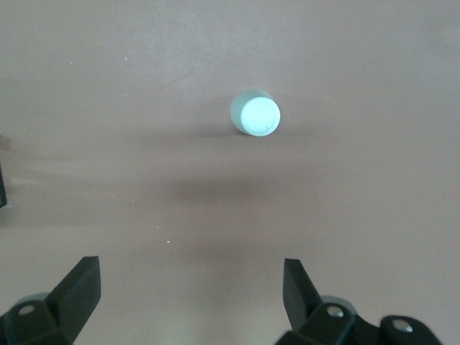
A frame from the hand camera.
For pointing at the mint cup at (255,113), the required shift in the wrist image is up.
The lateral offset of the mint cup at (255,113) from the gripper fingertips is seven centimetres to the right.
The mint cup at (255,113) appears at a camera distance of forty-four centimetres.
